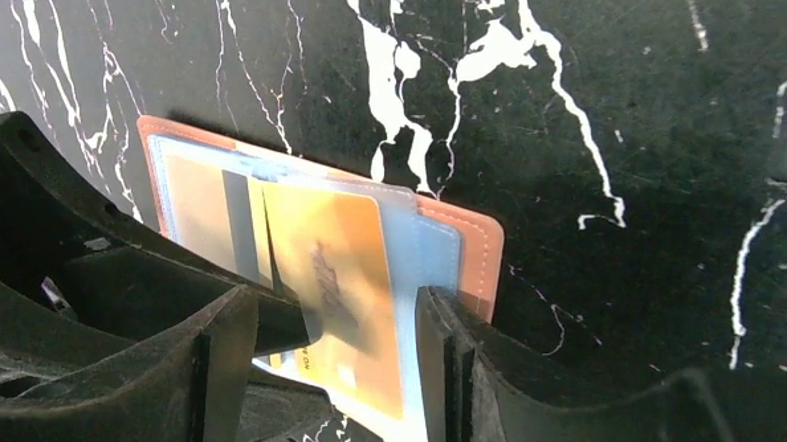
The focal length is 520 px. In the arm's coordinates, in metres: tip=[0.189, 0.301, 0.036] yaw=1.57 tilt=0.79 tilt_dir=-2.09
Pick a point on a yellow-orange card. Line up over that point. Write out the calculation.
Yellow-orange card: at (326, 237)
Going straight down, the gripper lands at: (373, 270)
Error right in the image ≈ -0.019 m
Error up in the image ≈ 0.005 m
Image right, in the arm's axes = (cos(yaw), sin(yaw)) = (cos(1.57), sin(1.57)) = (0.001, 1.000)
Image up, in the arm's axes = (-sin(yaw), cos(yaw)) = (-1.000, 0.001)
Move = error right * image right + error up * image up = -0.019 * (0.001, 1.000) + 0.005 * (-1.000, 0.001) = (-0.005, -0.019) m
Target = tip + move = (0.189, 0.301) + (-0.005, -0.019) = (0.184, 0.282) m
Distance to move = sqrt((-0.005)^2 + (-0.019)^2) = 0.01965 m
Lined up before moving (within 0.02 m)? 0.01965 < 0.02, so yes
